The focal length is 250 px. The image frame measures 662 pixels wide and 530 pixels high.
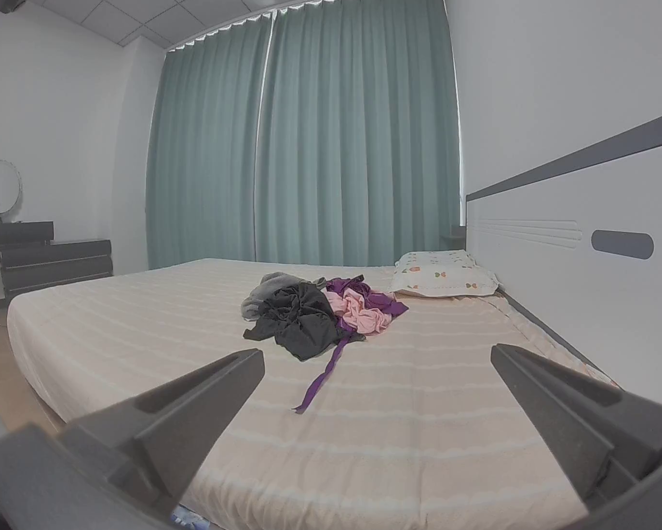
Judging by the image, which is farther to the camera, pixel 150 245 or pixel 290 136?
pixel 150 245

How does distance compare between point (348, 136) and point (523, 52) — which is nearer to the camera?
point (523, 52)

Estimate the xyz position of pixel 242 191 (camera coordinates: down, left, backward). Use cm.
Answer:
(-63.7, 81.1, -216.4)

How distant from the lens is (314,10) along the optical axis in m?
1.663

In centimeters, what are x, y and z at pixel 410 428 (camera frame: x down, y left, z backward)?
(24.8, -10.9, -33.2)

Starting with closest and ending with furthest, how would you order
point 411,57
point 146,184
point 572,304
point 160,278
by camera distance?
point 572,304 → point 160,278 → point 411,57 → point 146,184

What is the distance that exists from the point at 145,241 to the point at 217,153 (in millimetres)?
1440

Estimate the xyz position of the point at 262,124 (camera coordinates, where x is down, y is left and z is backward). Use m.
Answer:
(-1.219, 0.648, -2.000)

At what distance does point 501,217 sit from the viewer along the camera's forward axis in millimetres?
818

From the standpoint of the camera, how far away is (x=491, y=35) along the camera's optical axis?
0.641 m

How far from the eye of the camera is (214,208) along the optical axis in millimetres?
2289

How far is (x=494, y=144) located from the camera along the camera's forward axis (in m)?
0.844

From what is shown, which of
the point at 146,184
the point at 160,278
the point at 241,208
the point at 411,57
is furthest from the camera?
the point at 146,184

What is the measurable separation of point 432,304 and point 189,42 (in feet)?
12.269

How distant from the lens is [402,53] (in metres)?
1.543

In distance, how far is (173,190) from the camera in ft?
7.970

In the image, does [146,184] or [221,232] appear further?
[146,184]

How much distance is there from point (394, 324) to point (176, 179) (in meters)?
2.721

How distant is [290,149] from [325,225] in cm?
72.0

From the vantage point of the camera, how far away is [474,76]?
3.287 ft

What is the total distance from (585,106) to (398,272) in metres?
0.883

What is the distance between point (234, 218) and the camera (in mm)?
2232

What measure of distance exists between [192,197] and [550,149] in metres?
2.782
